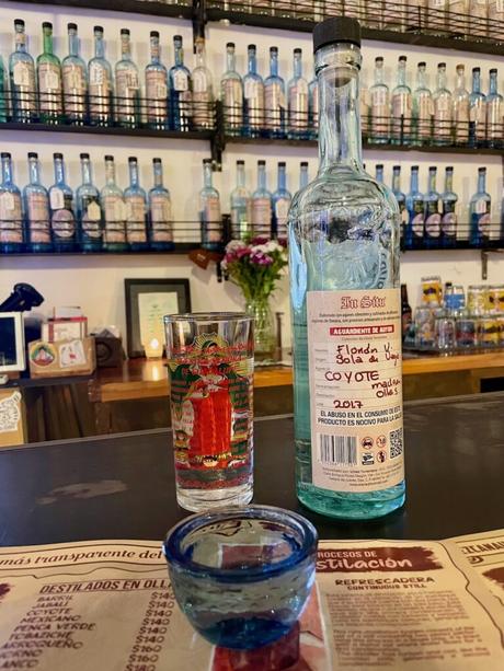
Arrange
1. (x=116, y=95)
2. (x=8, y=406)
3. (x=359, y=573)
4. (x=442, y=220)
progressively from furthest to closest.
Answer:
1. (x=442, y=220)
2. (x=116, y=95)
3. (x=8, y=406)
4. (x=359, y=573)

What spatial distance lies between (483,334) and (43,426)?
1448mm

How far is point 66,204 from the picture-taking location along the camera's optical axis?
5.59ft

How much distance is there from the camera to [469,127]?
2.13m

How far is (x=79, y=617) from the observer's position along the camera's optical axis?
273 mm

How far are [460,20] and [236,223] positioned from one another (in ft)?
3.84

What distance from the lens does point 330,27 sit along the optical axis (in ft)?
1.23

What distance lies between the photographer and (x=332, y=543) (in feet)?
1.14

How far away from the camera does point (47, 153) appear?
5.84ft

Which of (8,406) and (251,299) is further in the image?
(251,299)

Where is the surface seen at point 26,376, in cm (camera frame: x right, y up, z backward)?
(-62, -11, -149)

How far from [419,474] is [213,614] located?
0.28m

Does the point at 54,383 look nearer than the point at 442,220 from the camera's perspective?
Yes

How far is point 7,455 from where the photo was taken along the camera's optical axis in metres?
0.57

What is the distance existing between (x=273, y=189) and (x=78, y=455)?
5.34 feet

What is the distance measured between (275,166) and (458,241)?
79 centimetres

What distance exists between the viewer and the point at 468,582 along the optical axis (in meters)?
0.29

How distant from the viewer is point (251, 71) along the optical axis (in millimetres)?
1887

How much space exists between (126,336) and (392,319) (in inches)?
61.1

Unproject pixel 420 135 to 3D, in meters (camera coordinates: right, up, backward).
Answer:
(0.64, 0.76, -2.06)

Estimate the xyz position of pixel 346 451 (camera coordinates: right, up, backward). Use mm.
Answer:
(66, -81, -380)

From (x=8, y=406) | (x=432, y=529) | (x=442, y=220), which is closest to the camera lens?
(x=432, y=529)

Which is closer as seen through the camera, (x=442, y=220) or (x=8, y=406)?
(x=8, y=406)
